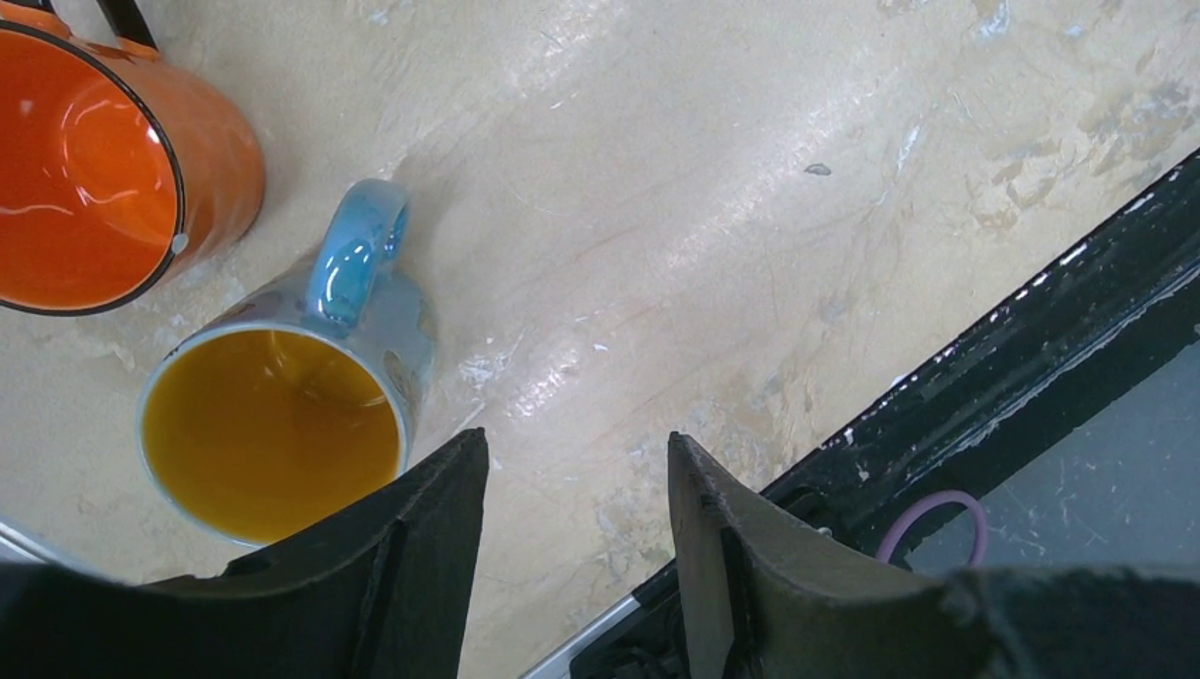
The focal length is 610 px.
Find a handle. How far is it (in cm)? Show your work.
Position in the image: (364, 234)
Opposite edges: (324, 239), (381, 262)
Apparent span = sqrt((381 - 324)**2 + (262 - 239)**2) = 61 px
True span ~ 1.9 cm
Distance from the camera = focal length * true span / apparent span = 610 * 1.9 / 61 = 19.0 cm
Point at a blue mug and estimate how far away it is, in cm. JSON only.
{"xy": [276, 406], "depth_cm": 26.5}
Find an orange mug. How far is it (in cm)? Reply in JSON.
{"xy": [130, 161], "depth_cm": 25.9}
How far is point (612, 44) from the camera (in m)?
0.280
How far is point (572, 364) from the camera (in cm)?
33.1
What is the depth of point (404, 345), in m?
0.233
